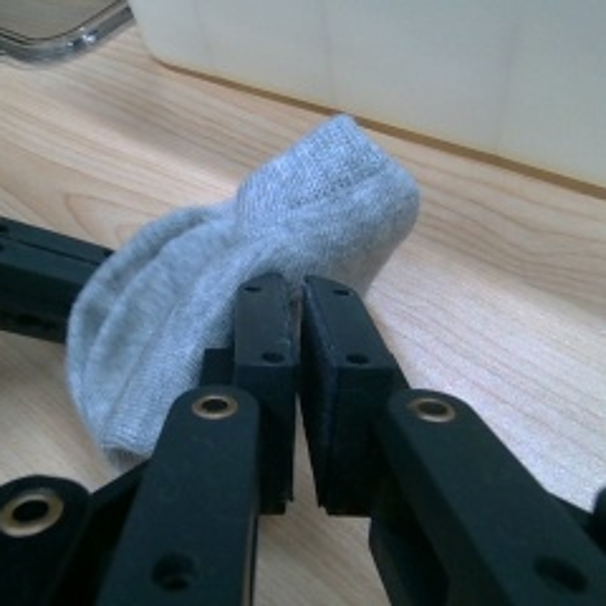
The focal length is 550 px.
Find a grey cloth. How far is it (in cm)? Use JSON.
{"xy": [316, 220], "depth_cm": 9.4}
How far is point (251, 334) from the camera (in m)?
0.08
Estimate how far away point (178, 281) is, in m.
0.10
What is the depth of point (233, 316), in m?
0.08
